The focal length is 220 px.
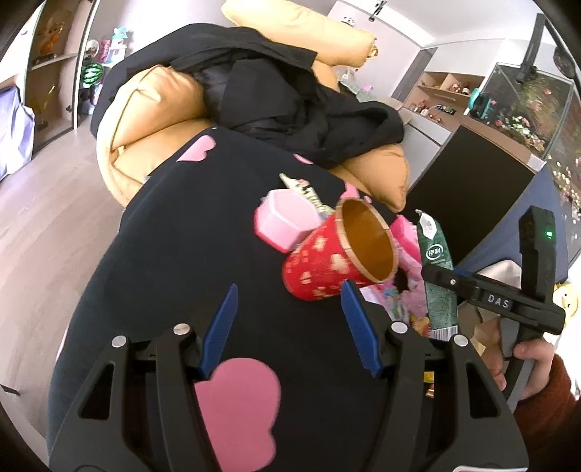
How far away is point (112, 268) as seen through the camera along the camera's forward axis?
0.408 ft

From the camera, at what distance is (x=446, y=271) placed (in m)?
0.172

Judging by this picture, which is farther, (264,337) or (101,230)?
(101,230)

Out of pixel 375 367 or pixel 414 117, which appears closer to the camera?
pixel 375 367

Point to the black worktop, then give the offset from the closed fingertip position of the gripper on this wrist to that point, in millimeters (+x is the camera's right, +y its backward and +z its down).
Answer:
[163,254], offset (-99, -27, -17)

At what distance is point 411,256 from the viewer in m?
0.320

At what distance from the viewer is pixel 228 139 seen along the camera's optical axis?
0.324 metres

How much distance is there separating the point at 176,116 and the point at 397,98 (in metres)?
3.989

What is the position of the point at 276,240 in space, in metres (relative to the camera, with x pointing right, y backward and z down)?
(-0.012, -0.223, 0.009)

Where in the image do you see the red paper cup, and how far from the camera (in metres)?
(333, 261), 0.145 metres

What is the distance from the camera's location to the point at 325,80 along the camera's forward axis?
70.5 centimetres

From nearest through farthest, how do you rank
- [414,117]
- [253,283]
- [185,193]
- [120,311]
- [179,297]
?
1. [120,311]
2. [179,297]
3. [253,283]
4. [185,193]
5. [414,117]

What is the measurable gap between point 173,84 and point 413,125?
2814mm

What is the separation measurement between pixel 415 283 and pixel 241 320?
26.8 centimetres

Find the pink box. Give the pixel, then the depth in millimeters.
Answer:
(280, 221), 212 millimeters

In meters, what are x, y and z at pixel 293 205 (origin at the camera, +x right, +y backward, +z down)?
(0.006, -0.231, -0.027)

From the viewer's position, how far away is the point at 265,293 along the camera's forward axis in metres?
0.184

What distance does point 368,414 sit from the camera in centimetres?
13.9

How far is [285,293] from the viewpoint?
0.635 feet

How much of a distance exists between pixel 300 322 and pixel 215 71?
1.538 ft
